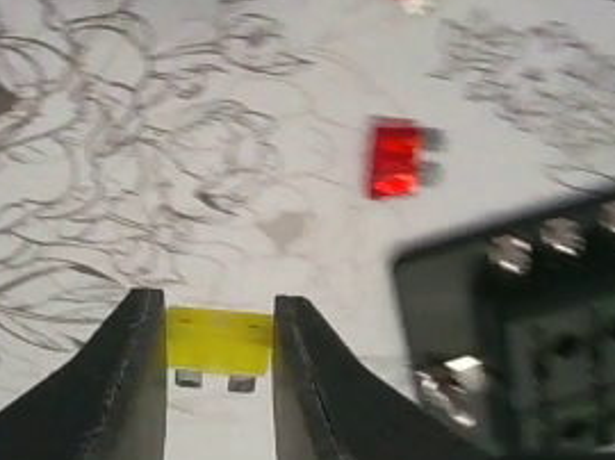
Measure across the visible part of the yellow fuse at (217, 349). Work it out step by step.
Physical span ≈ 1.1 cm
Opposite edges: (216, 373), (221, 309)
Span in the image = √((221 − 216)² + (373 − 309)²) = 64 px
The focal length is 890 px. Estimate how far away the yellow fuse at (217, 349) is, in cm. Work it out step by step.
Depth = focal length × physical span / span in the image = 890 × 1.1 / 64 = 15.3 cm
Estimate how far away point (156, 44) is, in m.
0.203
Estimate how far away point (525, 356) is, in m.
0.231
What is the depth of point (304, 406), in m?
0.094
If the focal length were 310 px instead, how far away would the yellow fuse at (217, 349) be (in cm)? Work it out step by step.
Depth = focal length × physical span / span in the image = 310 × 1.1 / 64 = 5.3 cm
